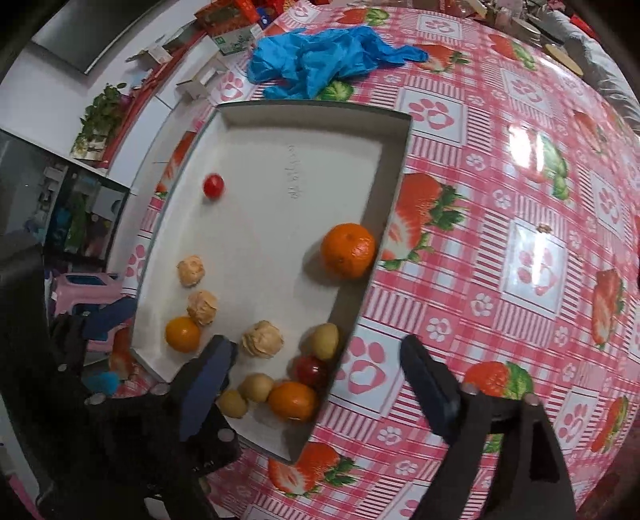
Input: Need depth of pixel (492, 336) from the camera. Report lengths in metres.
Output: The camera sees pixel (492, 336) at a depth of 0.153 m.
Input: If I drew a straight line from the dark red fruit @ (311, 369) to pixel (517, 292), how long would it be in metres?
Output: Measured point to point, the dark red fruit @ (311, 369) and pixel (517, 292) are 0.178 m apart.
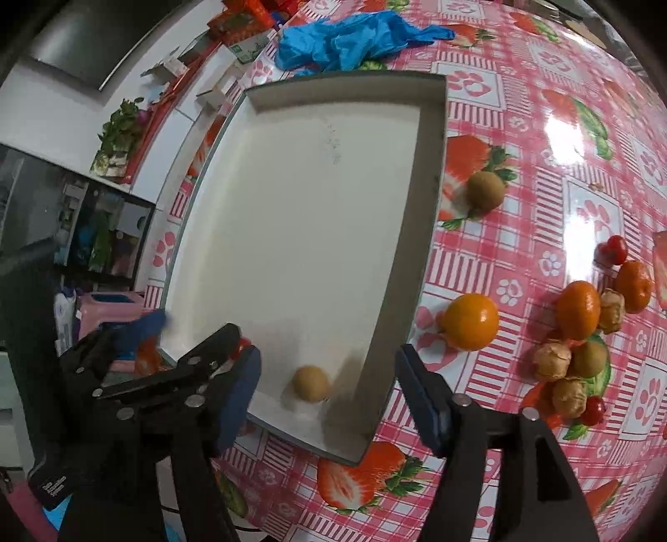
Input: Need depth of pixel (332, 185) from the camera. Report lengths in metres.
Output: The camera sees pixel (332, 185) at a depth of 0.195 m.
Input: If I drew a straight line from the tan round fruit @ (310, 383) to the tray @ (316, 233), how long would it be in metres?
Output: Measured point to point, the tan round fruit @ (310, 383) and the tray @ (316, 233) are 0.111 m apart.
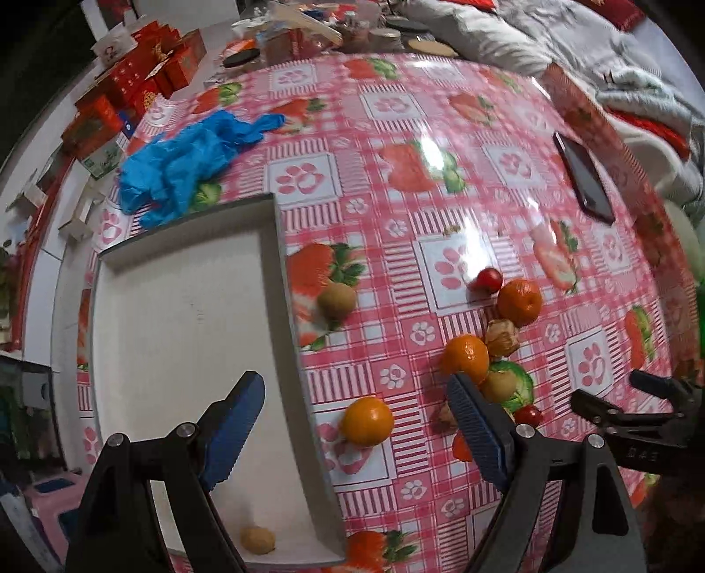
Input: Need depth of the kiwi @ (337, 301) from the camera. Report lengths in metres.
Output: The camera sees the kiwi @ (337, 301) at a depth of 0.194 m.
Input: If I drew a straight line from the orange @ (368, 420) to pixel (475, 370), how long would it be in metres?
Output: Measured point to point, the orange @ (368, 420) and pixel (475, 370) are 0.080 m apart.
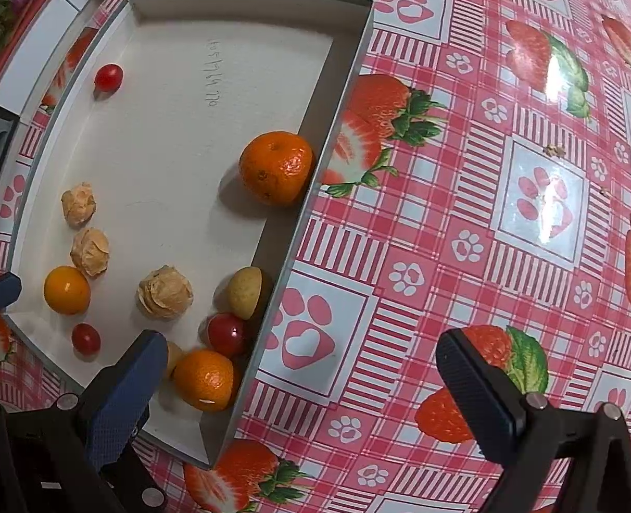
Input: Need depth of the strawberry-print tablecloth @ (517, 177) from the camera. Report lengths in metres.
Output: The camera sees the strawberry-print tablecloth @ (517, 177) at a depth of 0.169 m.
Input: If I drew a straight line from the shallow white tray @ (163, 22) to the strawberry-print tablecloth @ (517, 177), how long would it be in metres?
Output: Measured point to point, the shallow white tray @ (163, 22) and the strawberry-print tablecloth @ (517, 177) are 0.298 m apart.
